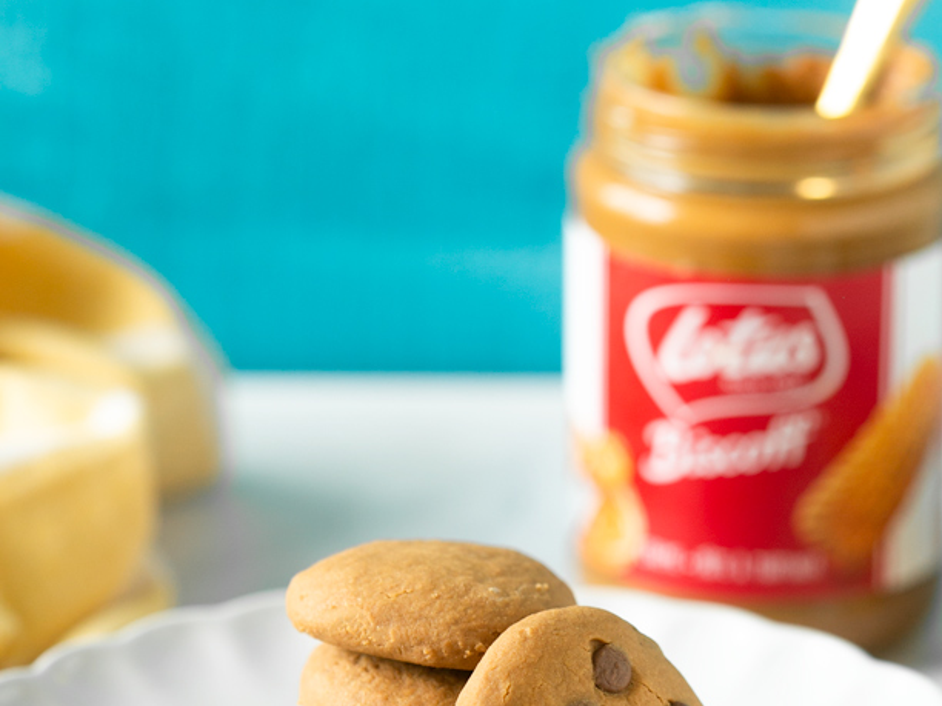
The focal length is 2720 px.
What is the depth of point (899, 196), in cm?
55.3
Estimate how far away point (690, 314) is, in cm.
55.2
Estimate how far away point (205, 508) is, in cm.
68.4
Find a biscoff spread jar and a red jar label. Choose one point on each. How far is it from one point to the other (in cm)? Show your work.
Biscoff spread jar: at (759, 320), depth ≈ 54.8 cm
Red jar label: at (759, 422), depth ≈ 55.7 cm
Gap across the image ≈ 2.0 cm
Depth gap = 55.7 - 54.8 = 0.9 cm
Total distance = sqrt(gap across the image^2 + depth gap^2) = sqrt(2.0^2 + 0.9^2) = 2.2 cm
